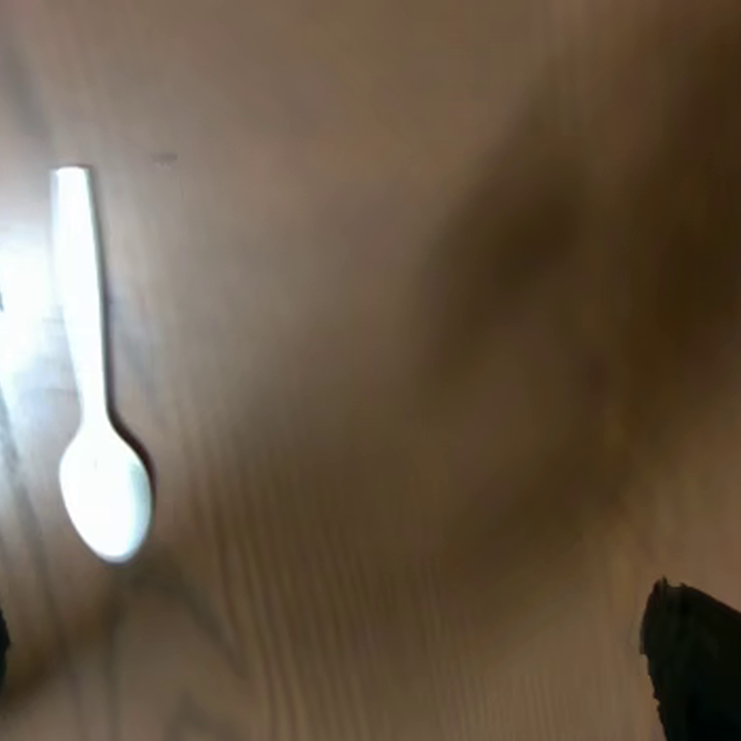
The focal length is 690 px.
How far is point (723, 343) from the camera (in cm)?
29.5
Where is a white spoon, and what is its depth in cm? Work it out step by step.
Pixel: (104, 473)
Opposite edges: (53, 215), (120, 561)
Span in pixels = √((120 - 53)² + (561 - 215)²) = 352 px
Physical span ≈ 15.3 cm
Depth = focal length · physical span / span in pixels = 690 · 15.3 / 352 = 30.0 cm
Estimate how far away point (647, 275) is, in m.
0.28
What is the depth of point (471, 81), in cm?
26.0
